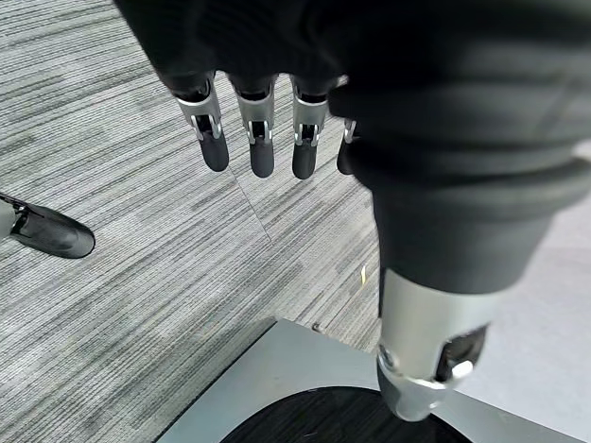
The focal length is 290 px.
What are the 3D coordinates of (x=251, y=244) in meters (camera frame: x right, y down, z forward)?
(-0.103, 0.053, 0.673)

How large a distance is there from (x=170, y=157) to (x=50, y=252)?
25.4cm

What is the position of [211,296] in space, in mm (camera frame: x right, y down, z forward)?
(-178, 159, 616)

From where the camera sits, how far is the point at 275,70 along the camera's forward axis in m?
0.08

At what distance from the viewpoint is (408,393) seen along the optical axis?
0.08 meters

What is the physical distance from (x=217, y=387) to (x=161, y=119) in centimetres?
53.8

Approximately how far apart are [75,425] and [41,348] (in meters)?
0.15

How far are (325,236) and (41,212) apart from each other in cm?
58.9

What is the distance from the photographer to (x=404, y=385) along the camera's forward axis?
0.08 meters

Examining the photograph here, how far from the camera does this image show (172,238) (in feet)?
1.90

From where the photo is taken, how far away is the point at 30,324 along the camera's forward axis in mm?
456

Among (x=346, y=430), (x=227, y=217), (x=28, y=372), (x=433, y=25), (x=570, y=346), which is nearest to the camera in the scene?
(x=433, y=25)

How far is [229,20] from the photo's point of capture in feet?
0.21

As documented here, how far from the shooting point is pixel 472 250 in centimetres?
5.4

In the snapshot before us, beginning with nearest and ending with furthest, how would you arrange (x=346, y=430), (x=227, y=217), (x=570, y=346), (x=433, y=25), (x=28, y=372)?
(x=433, y=25)
(x=346, y=430)
(x=28, y=372)
(x=227, y=217)
(x=570, y=346)

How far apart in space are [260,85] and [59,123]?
0.52 metres

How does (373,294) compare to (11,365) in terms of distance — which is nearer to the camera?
(11,365)

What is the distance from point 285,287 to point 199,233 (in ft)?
0.82

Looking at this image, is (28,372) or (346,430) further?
(28,372)

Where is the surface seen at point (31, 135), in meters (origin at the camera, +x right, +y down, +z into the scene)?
(-0.408, -0.133, 0.468)

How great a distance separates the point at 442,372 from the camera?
0.07 metres

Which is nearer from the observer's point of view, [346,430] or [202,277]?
[346,430]

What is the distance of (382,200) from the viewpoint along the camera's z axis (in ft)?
0.20
